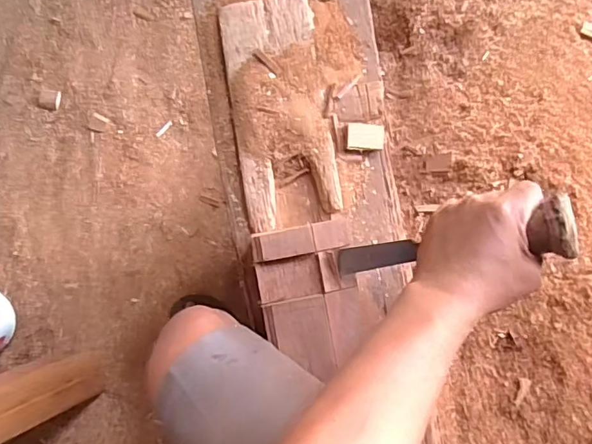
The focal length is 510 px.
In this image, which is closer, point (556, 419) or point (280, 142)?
point (280, 142)

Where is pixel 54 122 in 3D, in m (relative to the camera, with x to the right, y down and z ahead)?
(-0.594, -0.245, 1.253)

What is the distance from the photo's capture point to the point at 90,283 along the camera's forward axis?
4.033 ft

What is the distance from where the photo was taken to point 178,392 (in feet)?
1.486

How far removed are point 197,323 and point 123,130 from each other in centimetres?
85.4

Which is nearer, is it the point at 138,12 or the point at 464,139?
the point at 464,139

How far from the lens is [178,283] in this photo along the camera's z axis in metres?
1.222

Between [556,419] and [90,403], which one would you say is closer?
[556,419]

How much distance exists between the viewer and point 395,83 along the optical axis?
106.4 cm

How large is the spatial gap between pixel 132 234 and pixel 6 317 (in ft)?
1.195

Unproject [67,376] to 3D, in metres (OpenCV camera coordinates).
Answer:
(-0.508, 0.345, 1.144)

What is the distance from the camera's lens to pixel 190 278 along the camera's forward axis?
1224mm

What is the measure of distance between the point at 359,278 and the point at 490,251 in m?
0.200

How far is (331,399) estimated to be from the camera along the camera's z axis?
0.310m

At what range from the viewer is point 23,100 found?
4.101 ft

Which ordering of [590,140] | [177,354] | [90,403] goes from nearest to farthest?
1. [177,354]
2. [590,140]
3. [90,403]

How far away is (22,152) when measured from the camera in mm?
1243

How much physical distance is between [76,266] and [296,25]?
0.911 metres

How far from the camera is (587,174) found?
80.6cm

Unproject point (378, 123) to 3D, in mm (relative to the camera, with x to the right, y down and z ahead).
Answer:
(95, -113, 579)

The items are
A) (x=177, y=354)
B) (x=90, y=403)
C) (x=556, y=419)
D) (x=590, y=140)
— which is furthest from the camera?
(x=90, y=403)

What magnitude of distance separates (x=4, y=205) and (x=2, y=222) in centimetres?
4.2

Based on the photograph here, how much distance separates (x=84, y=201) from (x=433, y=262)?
104.3 centimetres
